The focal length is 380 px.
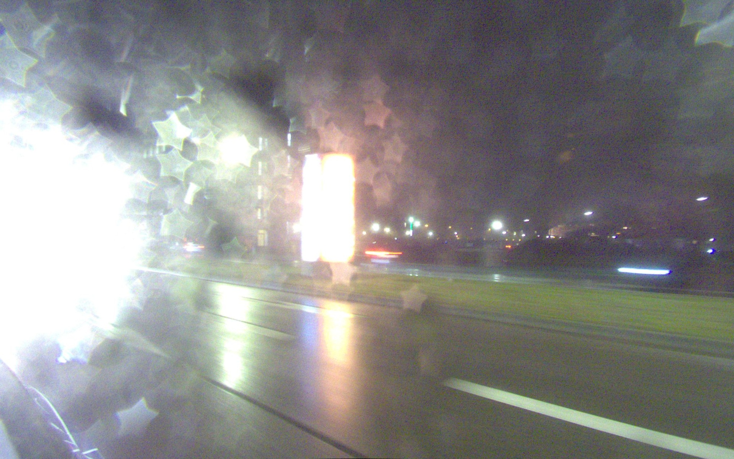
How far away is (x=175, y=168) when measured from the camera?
6854 cm

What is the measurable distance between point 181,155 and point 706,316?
72400 millimetres

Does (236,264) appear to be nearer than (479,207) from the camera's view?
Yes

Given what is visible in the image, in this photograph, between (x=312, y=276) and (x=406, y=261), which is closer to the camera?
(x=312, y=276)

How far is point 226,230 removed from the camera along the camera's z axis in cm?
6254

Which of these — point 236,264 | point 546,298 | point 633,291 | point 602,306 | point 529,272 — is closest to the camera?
point 602,306

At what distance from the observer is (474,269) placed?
2169 cm

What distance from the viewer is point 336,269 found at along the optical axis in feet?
39.7

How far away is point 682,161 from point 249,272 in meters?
19.0

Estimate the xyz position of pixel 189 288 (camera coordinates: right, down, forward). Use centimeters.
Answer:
(-516, 177, 1146)

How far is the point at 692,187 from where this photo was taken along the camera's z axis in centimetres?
1868

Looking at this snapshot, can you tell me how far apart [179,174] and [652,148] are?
220 ft

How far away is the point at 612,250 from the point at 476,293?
180 feet

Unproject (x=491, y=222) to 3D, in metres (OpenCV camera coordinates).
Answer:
(7.69, -0.34, 22.52)

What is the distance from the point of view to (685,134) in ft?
54.1

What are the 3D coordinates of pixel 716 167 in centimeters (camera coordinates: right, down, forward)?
(1476, -245, 1585)

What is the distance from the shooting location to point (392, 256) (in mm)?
18675

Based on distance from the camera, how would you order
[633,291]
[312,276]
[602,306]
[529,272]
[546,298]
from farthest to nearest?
[529,272], [312,276], [633,291], [546,298], [602,306]

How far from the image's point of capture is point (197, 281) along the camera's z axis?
43.7 feet

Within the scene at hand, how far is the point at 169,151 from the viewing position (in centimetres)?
6988

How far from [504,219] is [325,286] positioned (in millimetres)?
15202

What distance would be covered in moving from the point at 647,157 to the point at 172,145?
71237 mm

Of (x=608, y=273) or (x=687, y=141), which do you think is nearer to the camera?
(x=687, y=141)
